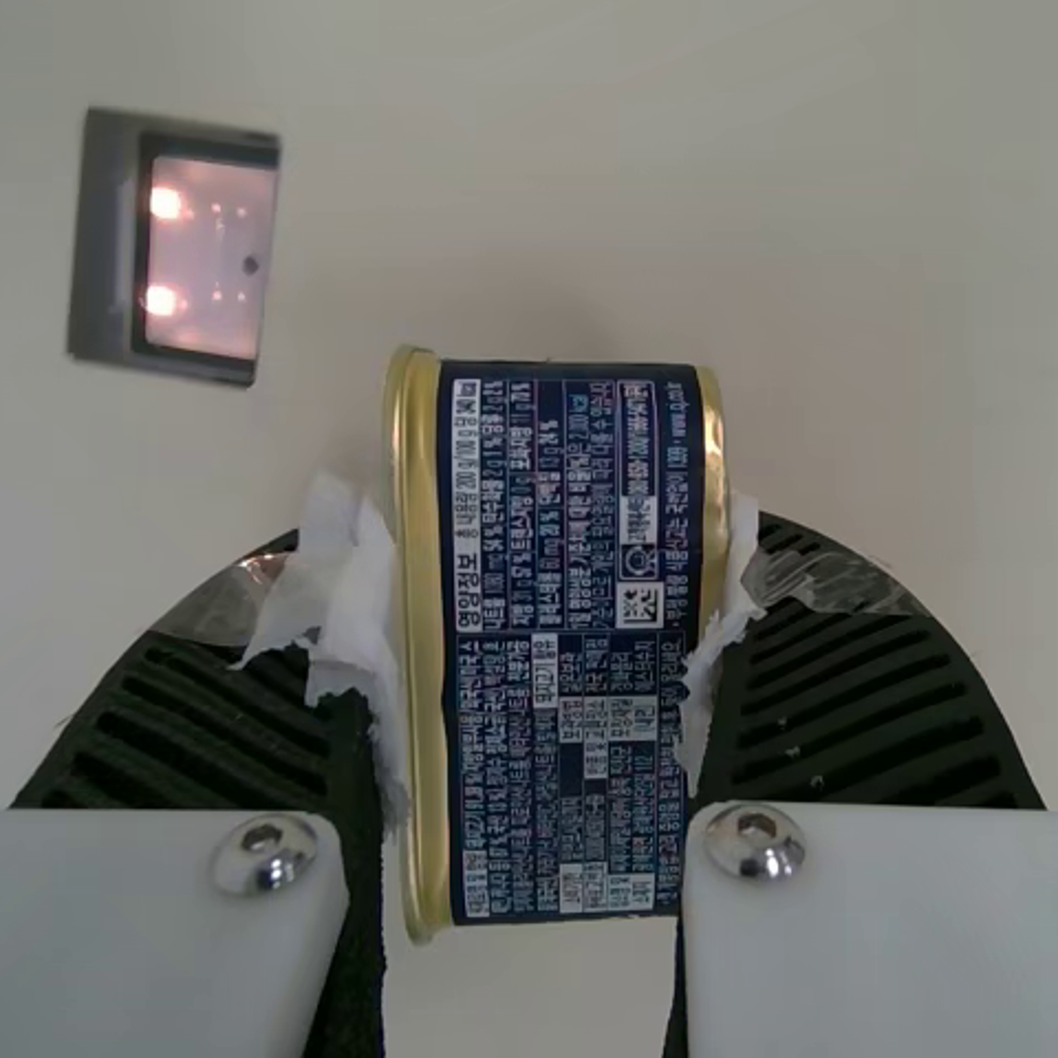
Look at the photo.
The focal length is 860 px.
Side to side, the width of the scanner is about 5.2 centimetres.
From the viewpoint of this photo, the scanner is 21.7 centimetres away.
